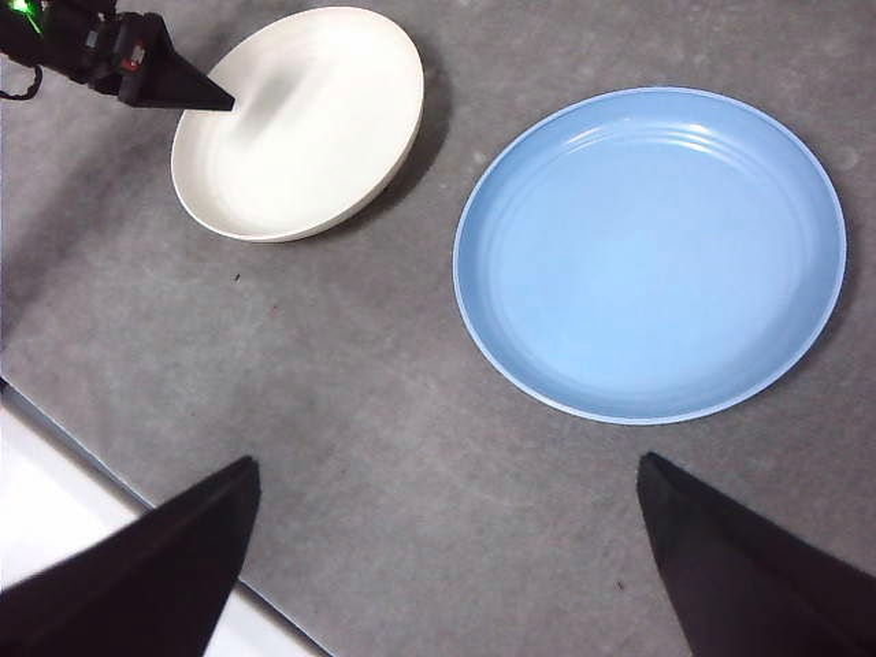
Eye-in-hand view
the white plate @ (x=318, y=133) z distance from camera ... 45.8 centimetres
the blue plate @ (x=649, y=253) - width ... 19.8 centimetres
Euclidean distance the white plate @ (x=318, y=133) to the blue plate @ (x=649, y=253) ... 25.8 centimetres
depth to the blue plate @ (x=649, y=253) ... 34.6 centimetres
